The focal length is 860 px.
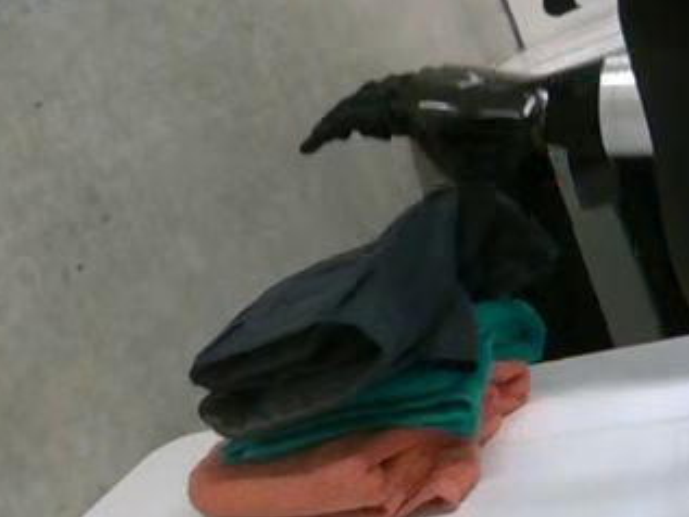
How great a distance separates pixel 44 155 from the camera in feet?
2.86

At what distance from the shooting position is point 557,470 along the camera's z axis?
553 mm

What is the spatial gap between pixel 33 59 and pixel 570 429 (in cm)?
65.9

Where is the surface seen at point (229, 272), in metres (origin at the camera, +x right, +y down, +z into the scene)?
(-0.150, 0.018, 1.105)

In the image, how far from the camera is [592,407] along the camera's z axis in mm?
615

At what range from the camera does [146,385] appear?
925mm

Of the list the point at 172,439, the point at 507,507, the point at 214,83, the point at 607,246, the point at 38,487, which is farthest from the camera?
the point at 607,246

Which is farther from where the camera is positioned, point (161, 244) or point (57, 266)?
point (161, 244)

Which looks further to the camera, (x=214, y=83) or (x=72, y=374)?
(x=214, y=83)

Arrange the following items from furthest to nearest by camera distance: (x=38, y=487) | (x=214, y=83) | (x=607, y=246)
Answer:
(x=607, y=246)
(x=214, y=83)
(x=38, y=487)

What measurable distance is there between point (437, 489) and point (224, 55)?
2.740 feet

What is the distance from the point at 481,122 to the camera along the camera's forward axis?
1.783 feet

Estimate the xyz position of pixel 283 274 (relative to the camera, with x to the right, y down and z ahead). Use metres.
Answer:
(-0.087, 0.023, 1.212)

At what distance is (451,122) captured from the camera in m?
0.55

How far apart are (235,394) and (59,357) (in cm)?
30.6

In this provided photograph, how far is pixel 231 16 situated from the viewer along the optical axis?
1.26 meters

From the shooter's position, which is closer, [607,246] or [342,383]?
[342,383]

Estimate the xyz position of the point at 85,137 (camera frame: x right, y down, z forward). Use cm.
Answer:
(-28.9, -13.5, 93.4)

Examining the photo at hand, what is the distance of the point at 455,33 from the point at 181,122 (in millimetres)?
1243

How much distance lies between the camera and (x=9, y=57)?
33.95 inches

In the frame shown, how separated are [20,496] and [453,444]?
1.345 ft

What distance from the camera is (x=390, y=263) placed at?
566 millimetres

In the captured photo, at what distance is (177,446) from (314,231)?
0.51 m
